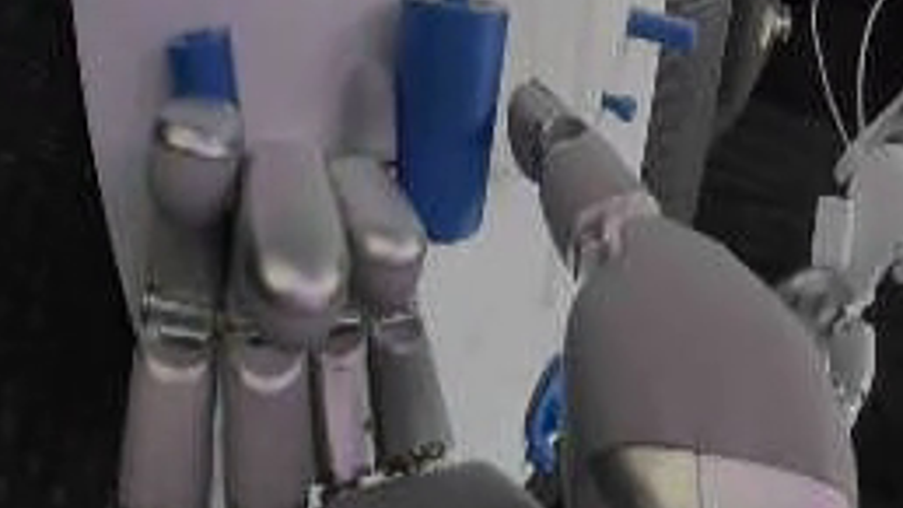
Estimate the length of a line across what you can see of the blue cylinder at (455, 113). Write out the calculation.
Real size ≈ 2.8 cm
Endpoints: (396, 109), (494, 117)
Size in pixels = √((494 - 396)² + (117 - 109)²) = 98 px
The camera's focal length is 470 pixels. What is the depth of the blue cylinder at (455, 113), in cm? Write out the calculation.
Distance from the camera = focal length · real size / size in pixels = 470 · 2.8 / 98 = 13.4 cm
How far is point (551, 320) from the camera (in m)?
0.31
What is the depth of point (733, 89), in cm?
128.3
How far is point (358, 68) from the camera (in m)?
0.14
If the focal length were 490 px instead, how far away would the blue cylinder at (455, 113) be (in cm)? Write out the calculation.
Distance from the camera = focal length · real size / size in pixels = 490 · 2.8 / 98 = 14.0 cm
